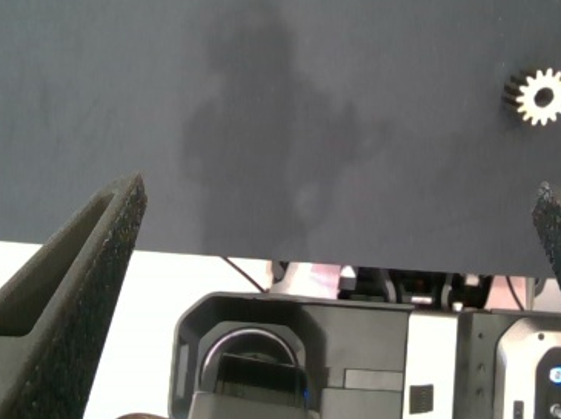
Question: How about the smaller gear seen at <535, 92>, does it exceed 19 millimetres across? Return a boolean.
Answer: True

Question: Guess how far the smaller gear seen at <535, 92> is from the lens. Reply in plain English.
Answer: I'd say 379 millimetres.

